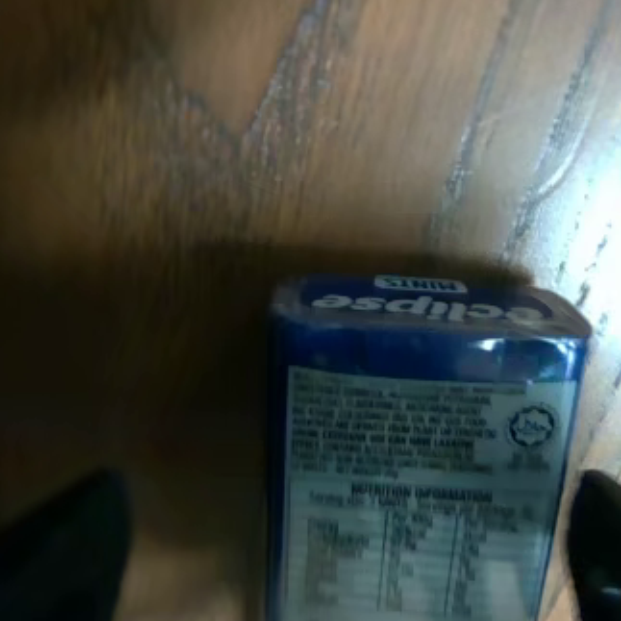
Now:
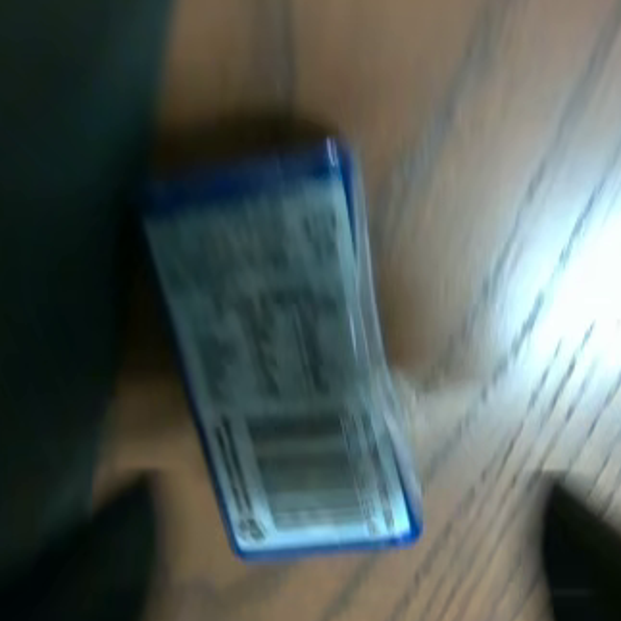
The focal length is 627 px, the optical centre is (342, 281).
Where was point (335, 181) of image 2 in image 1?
moved
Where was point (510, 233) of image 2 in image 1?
[477, 104]
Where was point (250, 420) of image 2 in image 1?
moved
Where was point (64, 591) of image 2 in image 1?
on the gripper
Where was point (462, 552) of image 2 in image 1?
hidden
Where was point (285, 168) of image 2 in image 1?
moved
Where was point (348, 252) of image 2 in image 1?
moved
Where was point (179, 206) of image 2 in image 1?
moved
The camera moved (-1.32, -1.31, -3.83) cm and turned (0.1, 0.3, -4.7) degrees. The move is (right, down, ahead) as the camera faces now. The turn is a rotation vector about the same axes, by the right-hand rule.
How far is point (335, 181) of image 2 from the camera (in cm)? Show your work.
Match in image 1: it moved, so can't triangulate
Estimated depth ≈ 9.9 cm
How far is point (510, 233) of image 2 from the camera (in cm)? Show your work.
Match in image 1: (477, 104)
Lens distortion: small
Without the rotation = (477, 104) rotated by (-0.1, -0.3, 4.7) degrees = (487, 117)
Disparity in y = 117 - 233 = -116 px
Pixels from centre = 117 - 281 = -164 px
Depth = (focal length · move down - pixels from centre · move ahead) / disparity = (627 · (-1.31) - (-164) · (-3.83)) / (-116) = (-821.37 - 628.12) / (-116) = -1449.49 / (-116) = 12.5 cm
